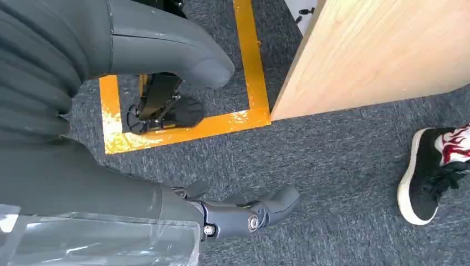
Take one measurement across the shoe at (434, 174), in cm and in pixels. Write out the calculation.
True size ≈ 28.0 cm
Edges: (419, 225), (449, 127)
Size in pixels = √((449 − 419)² + (225 − 127)²) = 102 px
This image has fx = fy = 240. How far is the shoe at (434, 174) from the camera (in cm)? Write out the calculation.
Distance from the camera = focal length × true size / size in pixels = 240 × 28.0 / 102 = 65.9 cm
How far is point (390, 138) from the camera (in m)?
0.744
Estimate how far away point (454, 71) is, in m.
0.552
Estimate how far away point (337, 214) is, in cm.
70.8
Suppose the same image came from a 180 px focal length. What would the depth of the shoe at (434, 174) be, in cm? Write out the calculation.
Distance from the camera = focal length × true size / size in pixels = 180 × 28.0 / 102 = 49.4 cm
